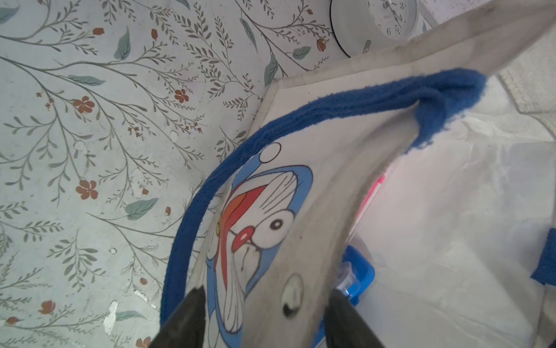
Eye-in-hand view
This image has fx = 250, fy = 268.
1. The spot at 478,283 is how far from the camera?
Approx. 222 mm.
2. Quick check: how far is the spot at 478,283 from the spot at 17,25?
Approx. 454 mm.
3. How far away does the spot at 536,273 sit from the point where this was shot?
Approx. 194 mm.
4. Which of the spot at 211,63 and the spot at 456,303 is the camera farther from?
The spot at 211,63.
